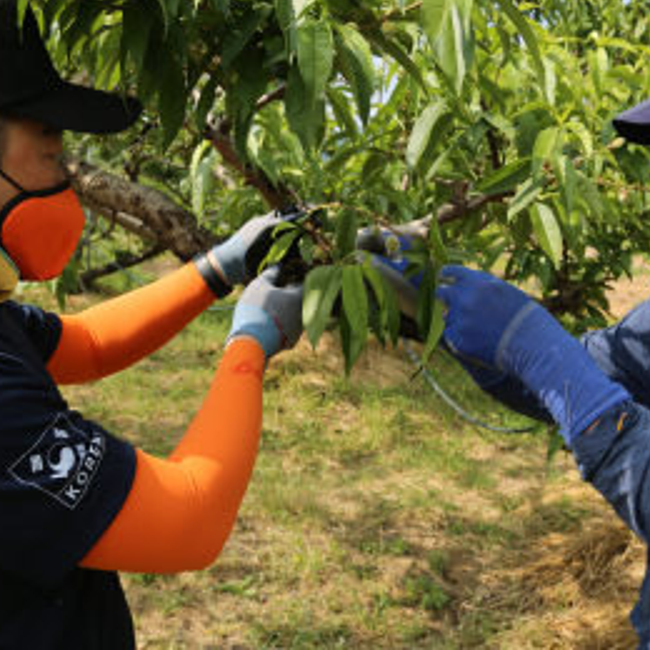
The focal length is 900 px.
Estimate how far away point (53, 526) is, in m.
0.668
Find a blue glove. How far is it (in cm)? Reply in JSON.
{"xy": [526, 348], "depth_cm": 88.9}
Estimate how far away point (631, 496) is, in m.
0.736
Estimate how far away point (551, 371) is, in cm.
85.3
